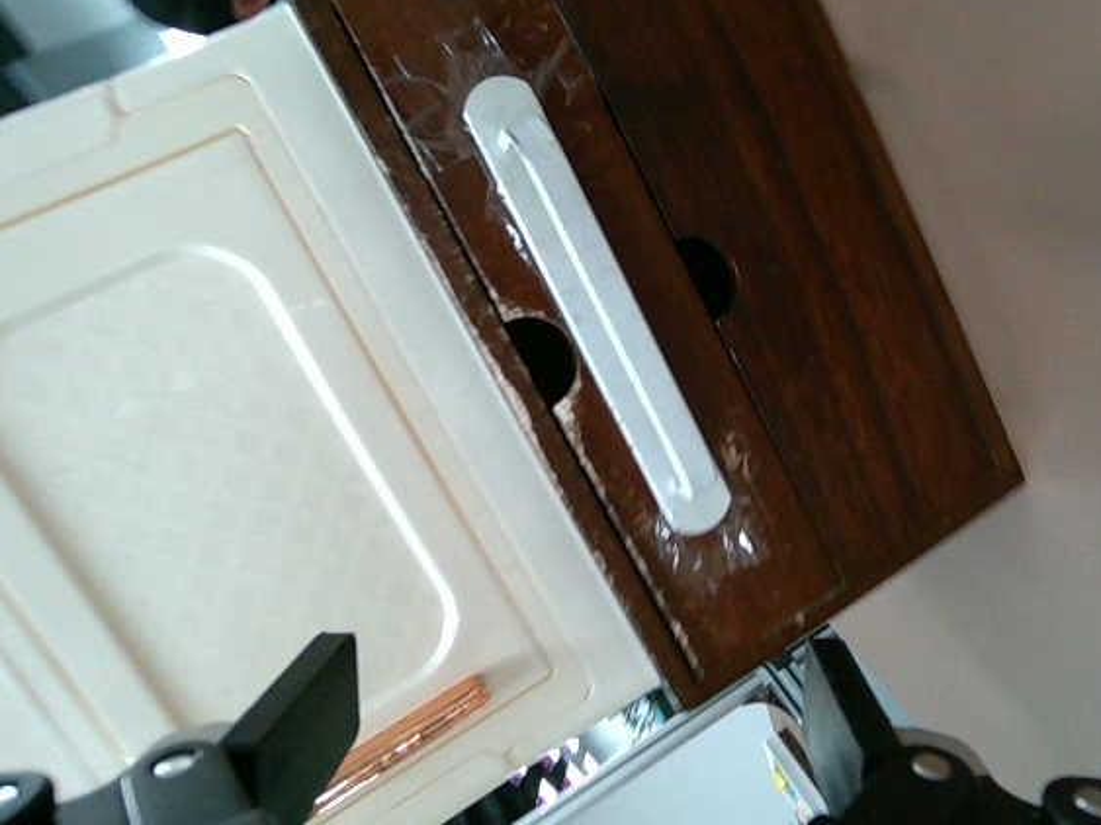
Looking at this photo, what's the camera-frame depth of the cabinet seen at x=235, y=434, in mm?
304 mm
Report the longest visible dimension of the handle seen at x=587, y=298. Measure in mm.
214 mm
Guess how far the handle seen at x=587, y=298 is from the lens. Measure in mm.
312 mm
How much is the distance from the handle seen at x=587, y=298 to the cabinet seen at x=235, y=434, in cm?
15.2 cm
